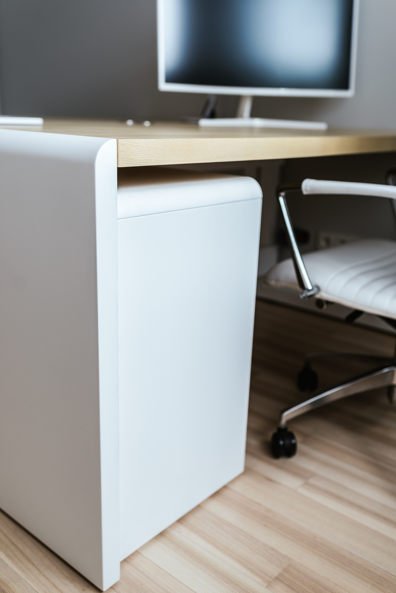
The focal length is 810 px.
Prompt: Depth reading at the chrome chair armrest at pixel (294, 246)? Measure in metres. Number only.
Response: 1.80

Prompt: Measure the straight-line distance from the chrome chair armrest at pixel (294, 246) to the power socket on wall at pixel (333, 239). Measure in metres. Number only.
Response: 0.97

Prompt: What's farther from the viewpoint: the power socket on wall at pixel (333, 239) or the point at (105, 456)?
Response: power socket on wall at pixel (333, 239)

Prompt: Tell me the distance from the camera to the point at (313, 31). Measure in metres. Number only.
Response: 2.24

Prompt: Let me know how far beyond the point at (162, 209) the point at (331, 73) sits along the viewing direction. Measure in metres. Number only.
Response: 0.81

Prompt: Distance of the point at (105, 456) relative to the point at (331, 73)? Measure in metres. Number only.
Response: 1.37

